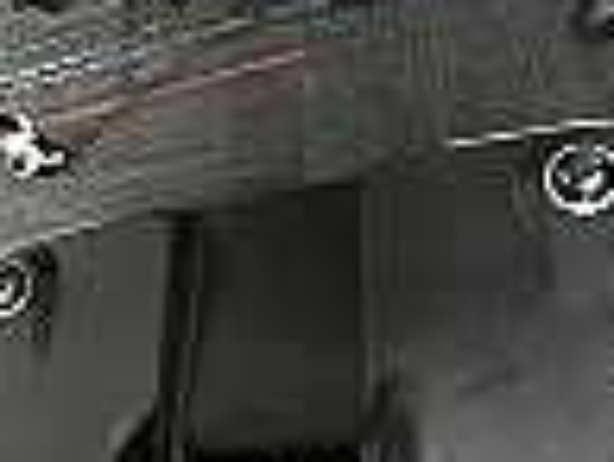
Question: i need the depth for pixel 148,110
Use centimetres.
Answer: 94.2

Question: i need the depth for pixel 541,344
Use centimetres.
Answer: 36.4

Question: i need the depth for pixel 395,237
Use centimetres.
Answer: 43.8

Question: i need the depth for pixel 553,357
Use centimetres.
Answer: 35.8

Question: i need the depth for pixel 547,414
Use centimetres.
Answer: 34.7

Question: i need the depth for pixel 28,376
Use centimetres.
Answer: 53.6

